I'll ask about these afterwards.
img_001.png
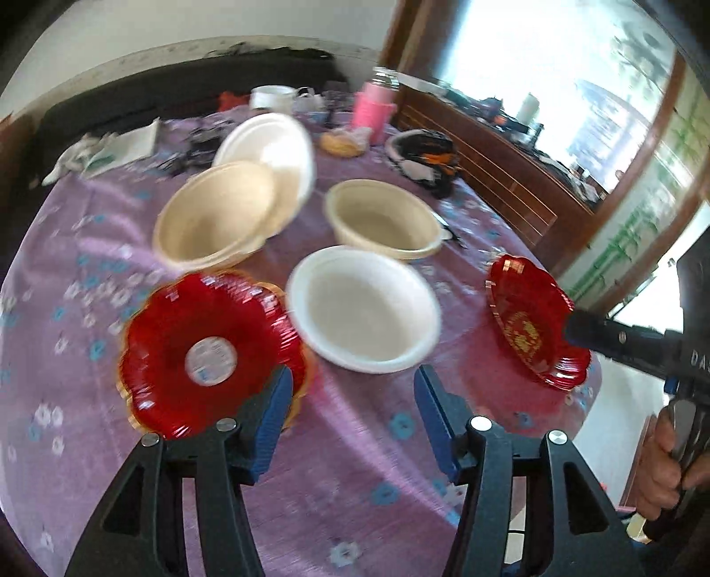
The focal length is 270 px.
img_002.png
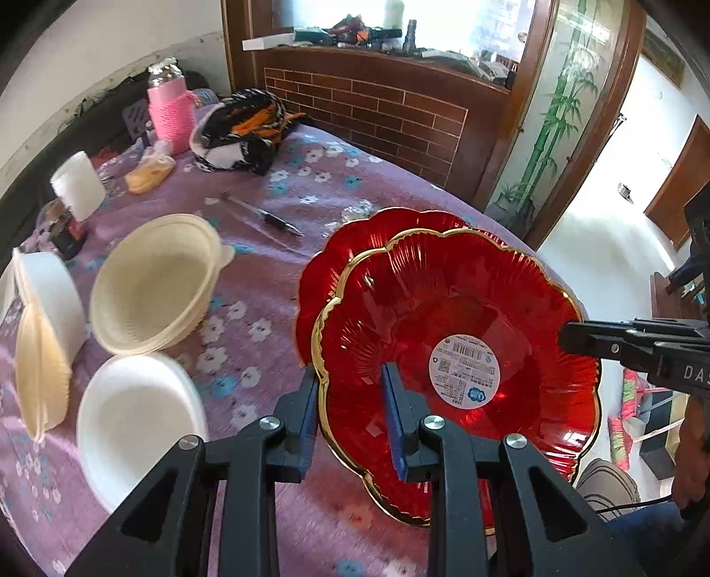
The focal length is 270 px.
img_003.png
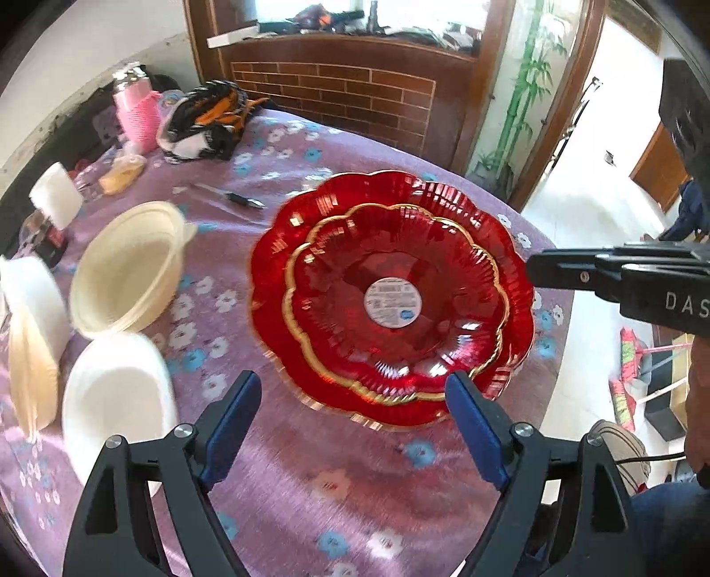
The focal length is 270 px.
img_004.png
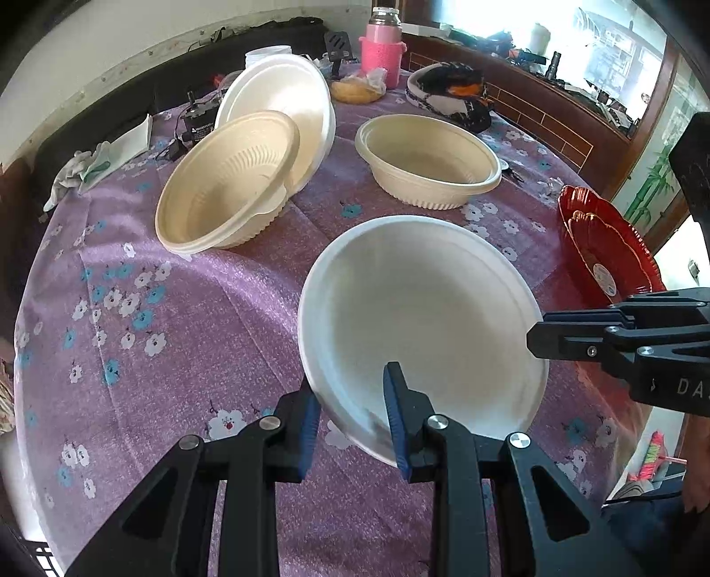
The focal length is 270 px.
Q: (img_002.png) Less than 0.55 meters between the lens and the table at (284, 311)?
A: Yes.
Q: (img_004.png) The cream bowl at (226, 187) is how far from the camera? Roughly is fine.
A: Its depth is about 0.24 meters.
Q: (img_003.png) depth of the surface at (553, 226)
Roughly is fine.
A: Depth: 1.36 meters.
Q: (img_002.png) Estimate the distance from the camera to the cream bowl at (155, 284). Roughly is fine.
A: 0.23 meters from the camera.
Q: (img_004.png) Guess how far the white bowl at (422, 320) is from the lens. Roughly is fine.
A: Estimated at 0.15 meters.
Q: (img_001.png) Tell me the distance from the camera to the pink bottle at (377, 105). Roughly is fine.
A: Close to 0.46 meters.
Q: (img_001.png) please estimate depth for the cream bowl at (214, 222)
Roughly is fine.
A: I'd say 0.29 meters.
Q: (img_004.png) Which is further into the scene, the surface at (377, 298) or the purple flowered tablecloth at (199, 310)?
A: It would be the purple flowered tablecloth at (199, 310).
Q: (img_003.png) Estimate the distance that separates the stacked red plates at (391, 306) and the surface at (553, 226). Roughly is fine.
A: Around 1.76 meters.
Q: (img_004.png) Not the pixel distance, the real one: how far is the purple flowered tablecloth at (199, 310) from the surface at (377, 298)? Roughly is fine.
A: Around 0.13 meters, point to point.
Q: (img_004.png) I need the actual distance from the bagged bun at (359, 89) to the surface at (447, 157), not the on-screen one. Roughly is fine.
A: That's roughly 0.23 meters.
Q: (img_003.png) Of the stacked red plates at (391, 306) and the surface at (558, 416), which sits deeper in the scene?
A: The surface at (558, 416), by depth.
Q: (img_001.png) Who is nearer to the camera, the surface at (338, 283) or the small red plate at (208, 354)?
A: The small red plate at (208, 354) is closer to the camera.
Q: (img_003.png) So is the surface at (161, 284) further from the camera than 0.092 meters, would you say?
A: Yes.
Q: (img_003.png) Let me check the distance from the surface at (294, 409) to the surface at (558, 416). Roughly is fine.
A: About 1.19 meters apart.
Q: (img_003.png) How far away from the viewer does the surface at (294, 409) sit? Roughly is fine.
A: Roughly 0.17 meters from the viewpoint.
